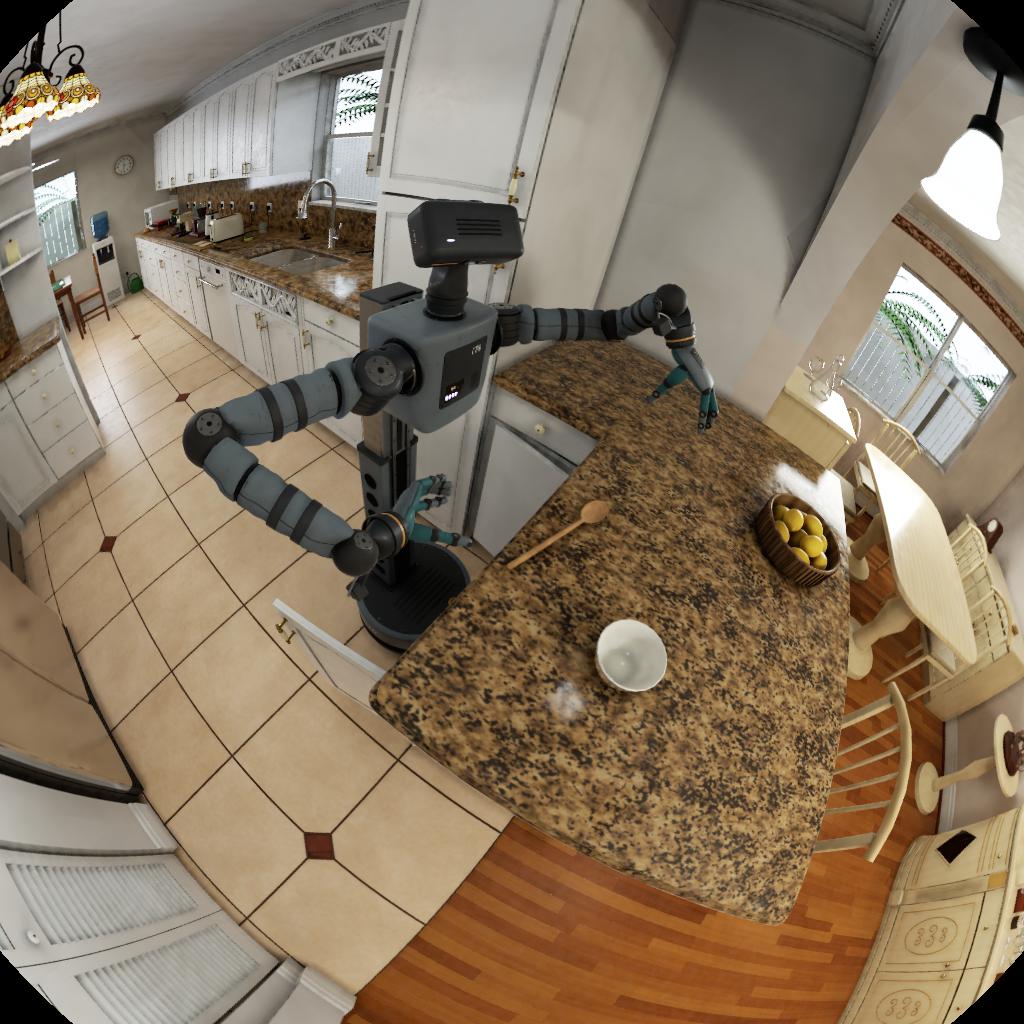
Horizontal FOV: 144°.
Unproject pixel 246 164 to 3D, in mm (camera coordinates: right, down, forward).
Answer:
(-1802, -2359, 1604)

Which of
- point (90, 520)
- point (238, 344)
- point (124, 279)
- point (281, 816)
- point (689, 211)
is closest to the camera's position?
point (281, 816)

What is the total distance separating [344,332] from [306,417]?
1.27 metres

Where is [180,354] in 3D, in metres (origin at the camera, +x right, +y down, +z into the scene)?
(-2.877, -1.367, 2.514)

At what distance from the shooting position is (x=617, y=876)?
3.412 ft

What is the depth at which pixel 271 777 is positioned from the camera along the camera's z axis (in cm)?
105.8

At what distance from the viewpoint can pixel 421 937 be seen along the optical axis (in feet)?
2.62

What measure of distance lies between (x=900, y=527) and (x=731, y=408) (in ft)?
4.71

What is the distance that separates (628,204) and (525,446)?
1070mm

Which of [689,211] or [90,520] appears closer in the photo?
[689,211]

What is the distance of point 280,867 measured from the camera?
0.85 metres

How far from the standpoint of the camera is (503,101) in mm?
634

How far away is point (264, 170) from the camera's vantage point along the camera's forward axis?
1.60 m

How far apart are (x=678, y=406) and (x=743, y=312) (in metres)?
0.49

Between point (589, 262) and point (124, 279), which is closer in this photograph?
point (589, 262)

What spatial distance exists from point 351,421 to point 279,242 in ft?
5.21

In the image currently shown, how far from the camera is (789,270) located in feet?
3.40

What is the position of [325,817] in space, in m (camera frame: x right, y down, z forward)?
(-0.645, 1.056, 1.023)

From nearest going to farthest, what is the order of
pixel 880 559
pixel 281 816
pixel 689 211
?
pixel 281 816, pixel 689 211, pixel 880 559

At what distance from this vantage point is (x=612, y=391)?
1274mm

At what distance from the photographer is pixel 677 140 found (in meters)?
0.95

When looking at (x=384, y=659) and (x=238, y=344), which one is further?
(x=238, y=344)

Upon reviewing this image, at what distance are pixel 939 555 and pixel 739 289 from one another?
7.141ft
